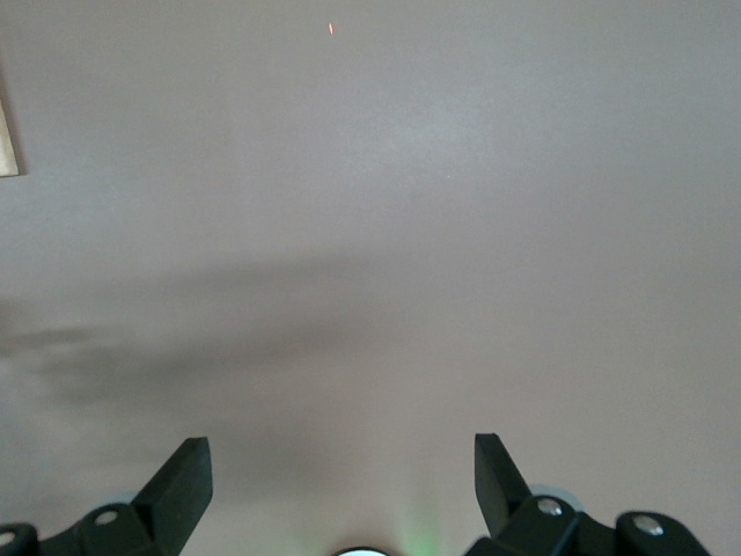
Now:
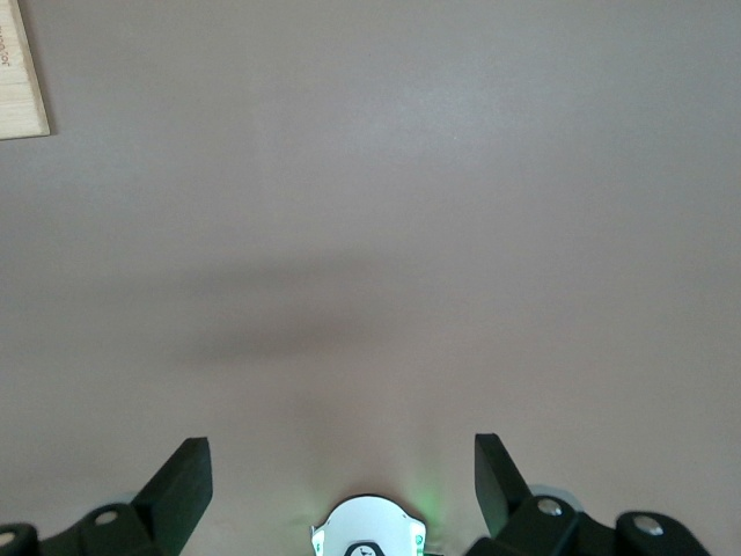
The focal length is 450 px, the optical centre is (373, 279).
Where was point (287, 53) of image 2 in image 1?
[272, 90]
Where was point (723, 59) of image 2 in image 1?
[719, 96]
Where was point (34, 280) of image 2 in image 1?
[0, 328]
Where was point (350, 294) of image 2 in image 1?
[340, 339]
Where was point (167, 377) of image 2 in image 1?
[145, 427]
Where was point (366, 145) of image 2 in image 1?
[355, 184]
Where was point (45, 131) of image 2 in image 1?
[13, 171]
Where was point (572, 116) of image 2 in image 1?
[569, 153]
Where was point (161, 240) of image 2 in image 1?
[139, 284]
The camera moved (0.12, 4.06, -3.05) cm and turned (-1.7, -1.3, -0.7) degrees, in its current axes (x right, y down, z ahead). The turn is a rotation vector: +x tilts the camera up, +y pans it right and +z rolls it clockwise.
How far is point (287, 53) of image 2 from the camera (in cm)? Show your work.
Same point in image 1: (272, 90)
Lens distortion: small
With the camera's turn undone = (272, 90) rotated by (1.7, 1.3, 0.7) degrees = (284, 74)
Disparity in y = 74 − 53 = 21 px
Pixels from centre = 74 − 279 = -205 px
Depth = (focal length × move down − pixels from centre × move ahead) / disparity = (450 × 4.06 − (-205) × (-3.05)) / 21 = (1827 − 625.25) / 21 = 1201.75 / 21 = 57.2 cm
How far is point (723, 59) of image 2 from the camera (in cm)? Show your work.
Same point in image 1: (719, 96)
Lens distortion: small
With the camera's turn undone = (719, 96) rotated by (1.7, 1.3, 0.7) degrees = (742, 81)
Disparity in y = 81 − 59 = 22 px
Pixels from centre = 81 − 279 = -198 px
Depth = (focal length × move down − pixels from centre × move ahead) / disparity = (450 × 4.06 − (-198) × (-3.05)) / 22 = (1827 − 603.9) / 22 = 1223.1 / 22 = 55.6 cm
